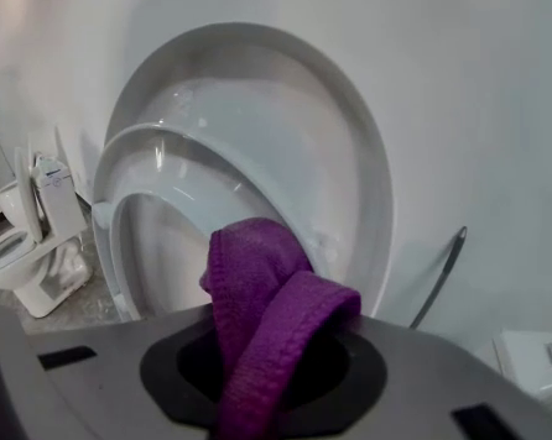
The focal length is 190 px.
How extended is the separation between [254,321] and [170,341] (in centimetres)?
3.7

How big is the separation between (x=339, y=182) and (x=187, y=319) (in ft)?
0.510

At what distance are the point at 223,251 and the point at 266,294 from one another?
0.031 metres

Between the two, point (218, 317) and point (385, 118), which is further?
point (385, 118)

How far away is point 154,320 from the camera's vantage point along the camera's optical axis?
70mm

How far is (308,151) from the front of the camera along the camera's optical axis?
0.164 m

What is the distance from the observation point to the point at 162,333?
6.3cm

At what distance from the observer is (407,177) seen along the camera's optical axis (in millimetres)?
174

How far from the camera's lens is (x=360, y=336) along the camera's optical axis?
0.222 ft

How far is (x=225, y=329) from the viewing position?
0.073 metres

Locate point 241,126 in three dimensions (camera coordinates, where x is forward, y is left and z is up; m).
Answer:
(0.157, 0.031, 0.085)

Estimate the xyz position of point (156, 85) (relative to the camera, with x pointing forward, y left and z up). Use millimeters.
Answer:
(155, 132, 148)

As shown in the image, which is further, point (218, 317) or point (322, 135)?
point (322, 135)

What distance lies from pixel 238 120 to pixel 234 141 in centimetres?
2.1

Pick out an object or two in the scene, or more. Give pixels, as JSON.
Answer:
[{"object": "purple cloth", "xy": [264, 334]}, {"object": "raised seat", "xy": [157, 181]}]

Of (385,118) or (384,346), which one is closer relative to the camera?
(384,346)

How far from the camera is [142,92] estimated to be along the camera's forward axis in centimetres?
15.6

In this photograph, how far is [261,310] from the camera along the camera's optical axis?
86 mm
